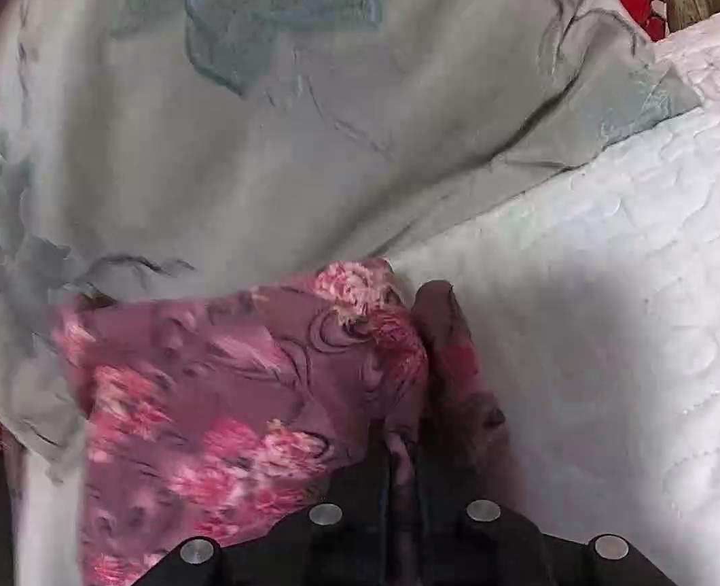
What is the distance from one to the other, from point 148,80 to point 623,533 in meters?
0.219

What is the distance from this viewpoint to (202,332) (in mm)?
138

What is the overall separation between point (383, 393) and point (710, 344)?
9.4 cm

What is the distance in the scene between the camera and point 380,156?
0.151 meters

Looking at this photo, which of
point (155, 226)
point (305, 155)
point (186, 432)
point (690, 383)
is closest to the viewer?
point (690, 383)

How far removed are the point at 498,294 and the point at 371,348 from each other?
0.056 m

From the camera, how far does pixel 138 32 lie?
12.5 cm

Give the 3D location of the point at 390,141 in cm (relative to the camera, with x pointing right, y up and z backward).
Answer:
(1.1, 5.6, -14.8)

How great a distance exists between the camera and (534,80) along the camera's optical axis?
0.131 m

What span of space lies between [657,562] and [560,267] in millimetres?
99

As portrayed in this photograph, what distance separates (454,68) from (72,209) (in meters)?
0.185

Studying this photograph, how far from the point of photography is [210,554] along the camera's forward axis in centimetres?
6.3

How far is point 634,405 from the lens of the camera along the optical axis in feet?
0.305

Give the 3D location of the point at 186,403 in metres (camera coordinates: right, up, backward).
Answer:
(-0.062, -0.038, -0.135)

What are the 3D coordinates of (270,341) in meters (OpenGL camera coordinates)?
(-0.027, -0.014, -0.125)

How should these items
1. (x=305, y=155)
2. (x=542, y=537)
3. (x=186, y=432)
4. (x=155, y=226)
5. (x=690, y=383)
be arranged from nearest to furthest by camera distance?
1. (x=542, y=537)
2. (x=690, y=383)
3. (x=186, y=432)
4. (x=305, y=155)
5. (x=155, y=226)

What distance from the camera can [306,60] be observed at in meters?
0.132

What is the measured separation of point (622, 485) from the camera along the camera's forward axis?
84 millimetres

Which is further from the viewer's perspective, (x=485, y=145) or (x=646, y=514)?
(x=485, y=145)

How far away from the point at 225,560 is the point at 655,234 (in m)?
0.150

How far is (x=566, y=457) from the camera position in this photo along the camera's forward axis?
99 millimetres

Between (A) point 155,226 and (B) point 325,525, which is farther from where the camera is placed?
(A) point 155,226

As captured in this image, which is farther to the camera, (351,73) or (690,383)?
(351,73)
